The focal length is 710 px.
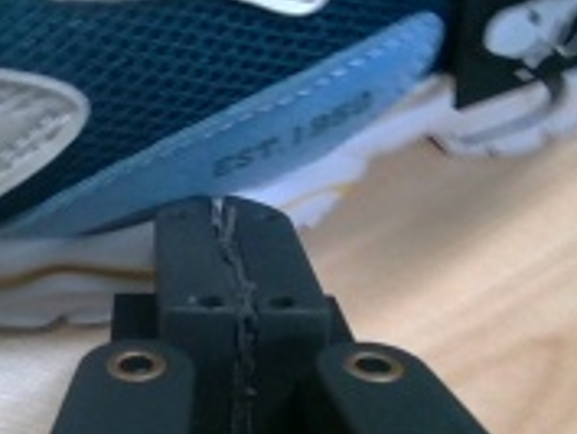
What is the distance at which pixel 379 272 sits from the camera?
14.8cm

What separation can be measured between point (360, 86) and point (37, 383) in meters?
0.068

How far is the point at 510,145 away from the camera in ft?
0.578

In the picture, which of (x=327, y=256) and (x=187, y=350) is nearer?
(x=187, y=350)

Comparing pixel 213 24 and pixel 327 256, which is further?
pixel 327 256

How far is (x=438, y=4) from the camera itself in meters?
0.117

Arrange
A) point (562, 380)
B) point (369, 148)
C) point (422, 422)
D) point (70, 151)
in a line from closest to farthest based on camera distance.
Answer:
point (422, 422)
point (70, 151)
point (369, 148)
point (562, 380)

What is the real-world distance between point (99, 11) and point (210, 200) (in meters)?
0.029

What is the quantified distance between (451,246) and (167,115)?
3.35 inches

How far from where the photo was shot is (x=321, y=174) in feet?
0.404

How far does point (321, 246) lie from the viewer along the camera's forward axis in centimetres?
14.4

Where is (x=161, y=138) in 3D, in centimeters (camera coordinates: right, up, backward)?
(-1.8, 1.1, -9.6)

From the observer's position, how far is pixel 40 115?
86 mm

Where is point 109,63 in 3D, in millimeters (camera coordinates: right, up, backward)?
(-23, 20, -89)

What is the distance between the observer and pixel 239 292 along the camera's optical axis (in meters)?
0.080

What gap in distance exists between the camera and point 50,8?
8.4 cm

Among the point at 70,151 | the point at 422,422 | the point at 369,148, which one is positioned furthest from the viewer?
the point at 369,148

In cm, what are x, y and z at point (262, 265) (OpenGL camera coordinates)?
(-0.3, -0.6, -8.6)

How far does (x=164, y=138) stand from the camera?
97mm

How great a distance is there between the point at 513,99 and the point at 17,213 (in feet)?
0.330

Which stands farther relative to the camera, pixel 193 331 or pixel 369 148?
pixel 369 148

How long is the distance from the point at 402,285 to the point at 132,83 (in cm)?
7.9

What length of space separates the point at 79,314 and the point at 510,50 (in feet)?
0.285
